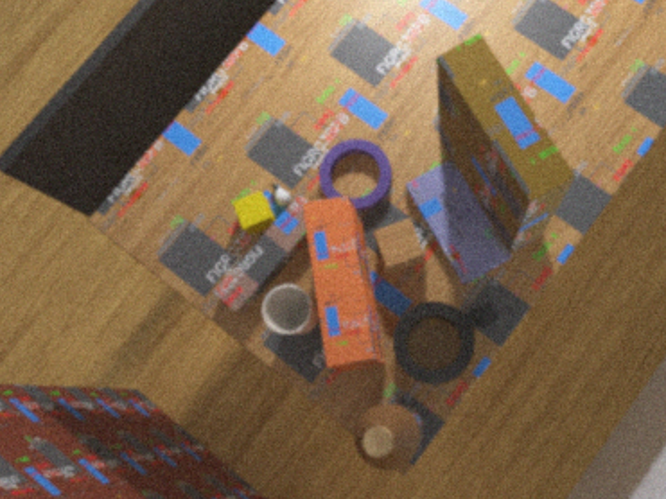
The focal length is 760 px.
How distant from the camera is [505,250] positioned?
1074mm

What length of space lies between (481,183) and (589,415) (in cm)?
93.3

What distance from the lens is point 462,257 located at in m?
1.081

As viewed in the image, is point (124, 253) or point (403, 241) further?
point (124, 253)

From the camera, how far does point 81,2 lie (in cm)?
211.6

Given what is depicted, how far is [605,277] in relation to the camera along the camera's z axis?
1.764 metres

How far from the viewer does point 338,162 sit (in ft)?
3.805

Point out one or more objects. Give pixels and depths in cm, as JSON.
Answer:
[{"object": "box", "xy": [498, 144], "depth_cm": 82.6}]

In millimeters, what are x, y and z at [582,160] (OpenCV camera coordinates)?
(374, -133, 1105)

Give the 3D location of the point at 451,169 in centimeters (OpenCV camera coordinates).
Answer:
(17.6, -11.8, 110.9)

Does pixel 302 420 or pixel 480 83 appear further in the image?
pixel 302 420

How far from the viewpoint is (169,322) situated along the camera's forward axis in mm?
1903

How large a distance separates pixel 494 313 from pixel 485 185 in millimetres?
186

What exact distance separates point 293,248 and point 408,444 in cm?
36.3

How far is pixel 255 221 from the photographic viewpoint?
111.5 cm

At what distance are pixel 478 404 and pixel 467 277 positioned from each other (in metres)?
0.765

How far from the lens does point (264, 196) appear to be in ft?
3.765
